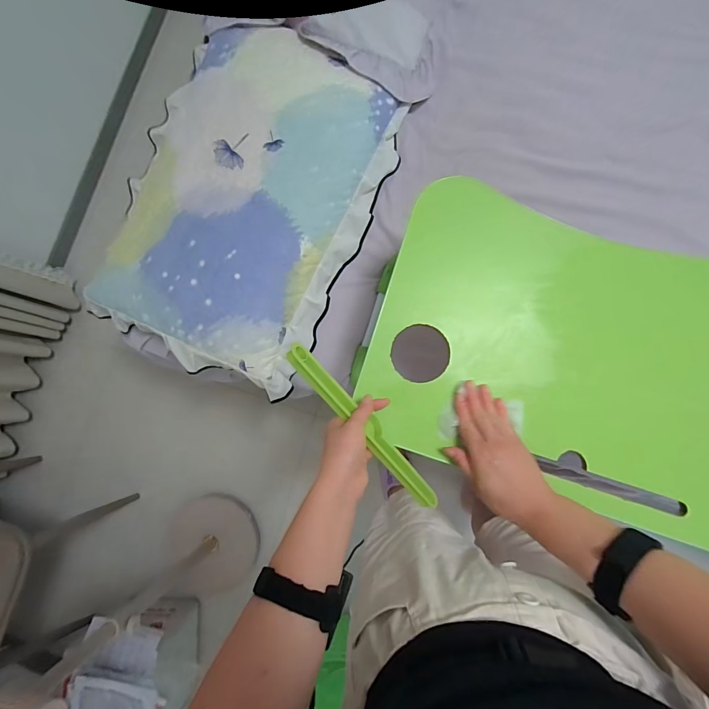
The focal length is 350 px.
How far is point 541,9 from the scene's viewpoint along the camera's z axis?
2.407 ft

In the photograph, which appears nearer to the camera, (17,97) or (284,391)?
(284,391)

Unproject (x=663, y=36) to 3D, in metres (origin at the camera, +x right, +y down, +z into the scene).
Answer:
(0.612, -0.630, 0.698)

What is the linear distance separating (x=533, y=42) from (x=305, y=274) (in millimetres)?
670

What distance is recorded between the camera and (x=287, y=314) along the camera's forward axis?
686 millimetres

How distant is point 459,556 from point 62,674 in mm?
738

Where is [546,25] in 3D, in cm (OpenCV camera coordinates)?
(39.5, -67.5, 72.4)

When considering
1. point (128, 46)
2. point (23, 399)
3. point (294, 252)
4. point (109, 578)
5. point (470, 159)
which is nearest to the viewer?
point (294, 252)

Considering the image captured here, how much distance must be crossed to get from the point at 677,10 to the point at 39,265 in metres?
1.855

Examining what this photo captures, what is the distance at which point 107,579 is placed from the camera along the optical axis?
3.784ft

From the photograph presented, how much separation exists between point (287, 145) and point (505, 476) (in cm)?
68.7

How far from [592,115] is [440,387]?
2.199ft

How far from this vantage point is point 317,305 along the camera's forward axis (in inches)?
27.75

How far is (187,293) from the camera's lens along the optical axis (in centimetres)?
66.2

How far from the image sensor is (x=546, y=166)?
744 millimetres

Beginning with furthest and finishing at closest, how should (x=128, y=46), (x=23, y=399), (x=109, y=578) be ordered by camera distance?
(x=128, y=46)
(x=23, y=399)
(x=109, y=578)

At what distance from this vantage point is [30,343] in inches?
48.60

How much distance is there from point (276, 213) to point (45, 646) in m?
1.388

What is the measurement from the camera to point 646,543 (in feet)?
1.005

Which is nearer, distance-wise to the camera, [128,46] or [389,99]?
[389,99]

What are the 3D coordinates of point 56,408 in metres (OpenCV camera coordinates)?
(-1.107, 0.202, 1.311)

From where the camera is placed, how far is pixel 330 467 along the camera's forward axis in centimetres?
37.4

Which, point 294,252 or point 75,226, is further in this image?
point 75,226
